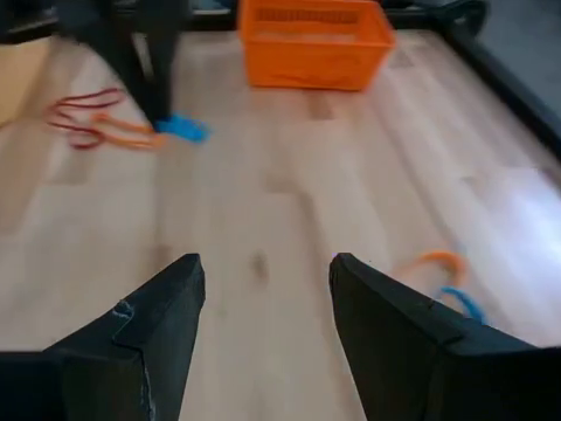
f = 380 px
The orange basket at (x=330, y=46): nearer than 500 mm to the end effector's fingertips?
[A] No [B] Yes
B
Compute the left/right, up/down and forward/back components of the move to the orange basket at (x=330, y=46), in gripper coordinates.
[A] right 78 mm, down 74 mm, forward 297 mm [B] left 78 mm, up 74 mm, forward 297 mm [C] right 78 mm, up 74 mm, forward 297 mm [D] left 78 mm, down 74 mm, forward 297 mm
C
